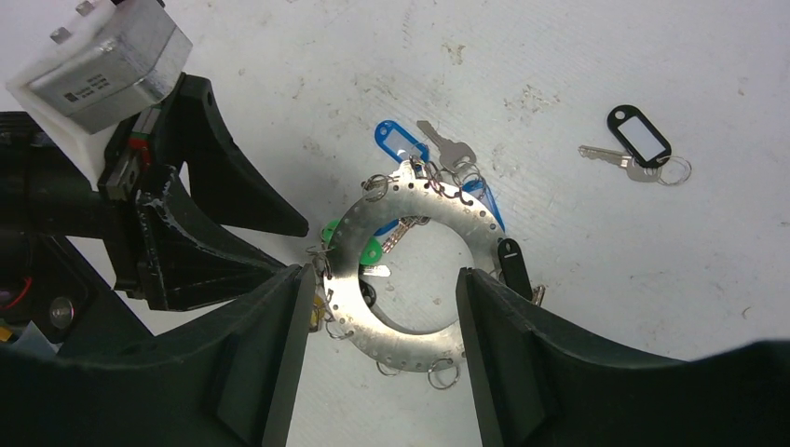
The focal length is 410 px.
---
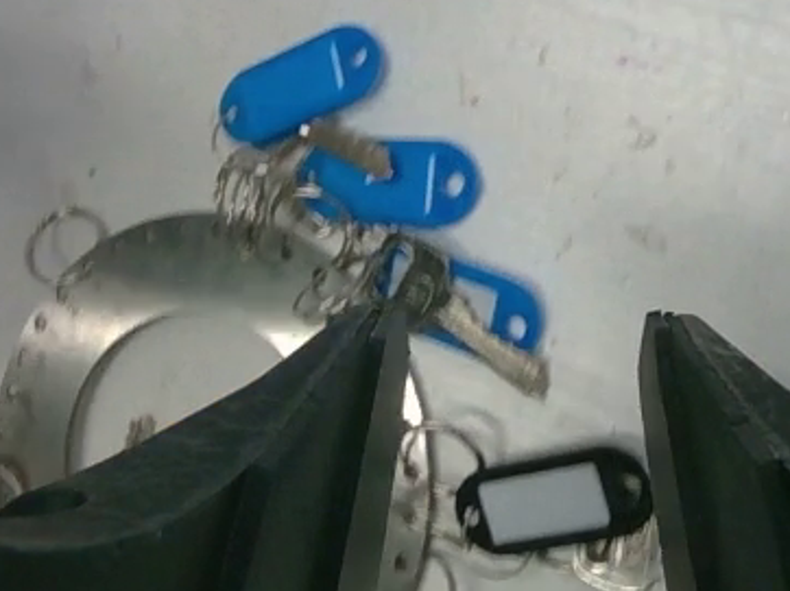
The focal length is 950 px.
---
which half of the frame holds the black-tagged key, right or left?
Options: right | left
right
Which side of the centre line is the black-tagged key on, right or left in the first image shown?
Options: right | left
right
